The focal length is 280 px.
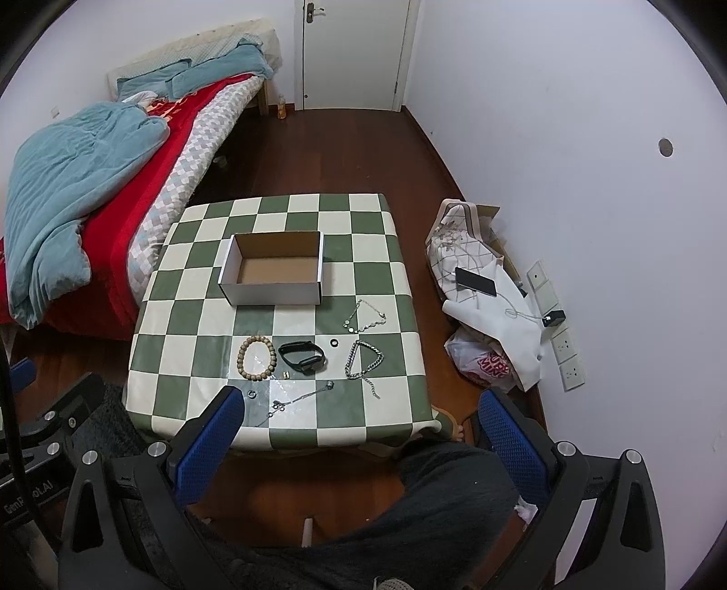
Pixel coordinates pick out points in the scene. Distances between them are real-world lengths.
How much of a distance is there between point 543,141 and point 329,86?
1.909 meters

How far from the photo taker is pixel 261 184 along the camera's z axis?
136.0 centimetres

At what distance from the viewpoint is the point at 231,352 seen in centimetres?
44.9

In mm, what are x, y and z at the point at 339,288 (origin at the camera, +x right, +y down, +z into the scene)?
(-43, -39, 534)

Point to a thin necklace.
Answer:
[300,400]

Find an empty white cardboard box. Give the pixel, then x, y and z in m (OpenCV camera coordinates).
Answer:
[273,272], at (-0.176, -0.071, 0.537)

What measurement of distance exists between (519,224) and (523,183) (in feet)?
0.526

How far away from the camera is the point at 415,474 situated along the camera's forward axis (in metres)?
0.449

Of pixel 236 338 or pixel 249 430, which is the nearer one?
pixel 249 430

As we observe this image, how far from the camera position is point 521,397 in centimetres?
87.4

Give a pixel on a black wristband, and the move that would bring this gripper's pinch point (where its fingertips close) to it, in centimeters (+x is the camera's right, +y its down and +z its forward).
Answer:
(302,356), offset (-10.0, 4.4, 32.9)

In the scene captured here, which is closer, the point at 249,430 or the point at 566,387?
the point at 249,430

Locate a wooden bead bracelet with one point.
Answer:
[256,359]

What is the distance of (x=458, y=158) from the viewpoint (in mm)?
1307

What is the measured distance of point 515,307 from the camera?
0.806 m

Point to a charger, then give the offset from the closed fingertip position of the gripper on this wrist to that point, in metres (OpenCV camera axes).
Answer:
(554, 318), offset (0.574, -0.006, 0.568)

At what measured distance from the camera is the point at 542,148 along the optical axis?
0.693 metres

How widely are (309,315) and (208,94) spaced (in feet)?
5.097

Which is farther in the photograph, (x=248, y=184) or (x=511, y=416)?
(x=248, y=184)

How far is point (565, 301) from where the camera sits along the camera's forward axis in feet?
2.314

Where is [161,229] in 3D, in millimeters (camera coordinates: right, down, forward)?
(-545, -215, 597)

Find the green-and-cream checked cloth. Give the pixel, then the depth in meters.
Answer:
(182, 318), 0.469 meters

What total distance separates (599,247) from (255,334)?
872 mm
